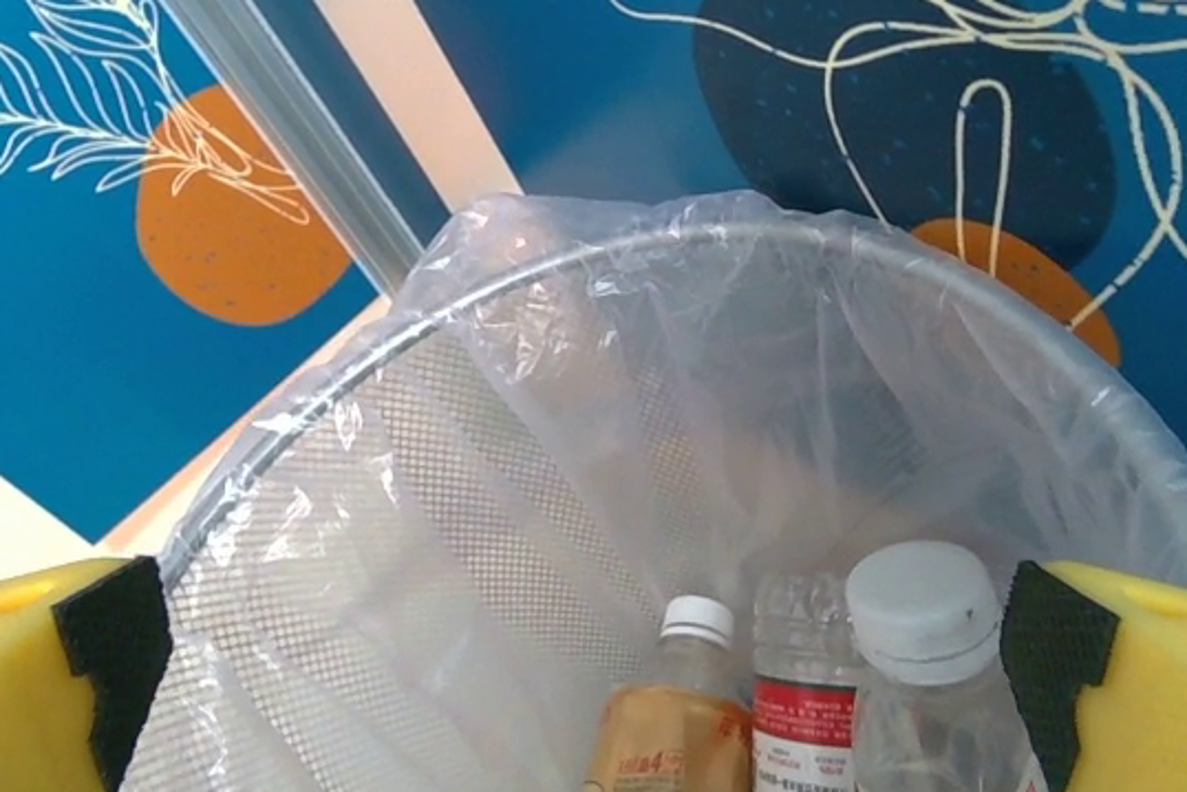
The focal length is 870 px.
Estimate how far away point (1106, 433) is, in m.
0.159
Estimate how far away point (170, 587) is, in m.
0.247
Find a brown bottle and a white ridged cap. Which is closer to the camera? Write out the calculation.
Brown bottle: pixel (674, 742), depth ≈ 31.7 cm
White ridged cap: pixel (698, 616), depth ≈ 35.8 cm
Comparison: 31.7 < 35.8
Answer: brown bottle
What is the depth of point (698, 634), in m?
0.353
